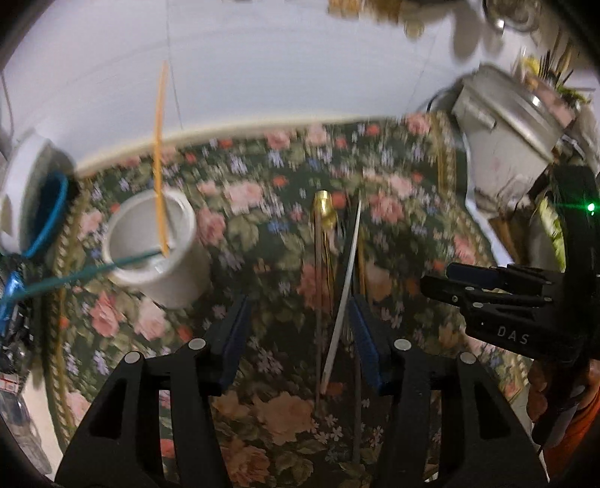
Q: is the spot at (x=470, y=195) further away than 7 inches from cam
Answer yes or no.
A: yes
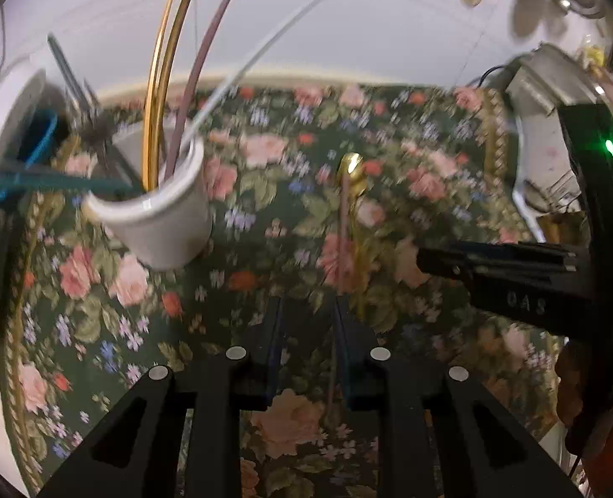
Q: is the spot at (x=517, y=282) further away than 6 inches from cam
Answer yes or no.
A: no
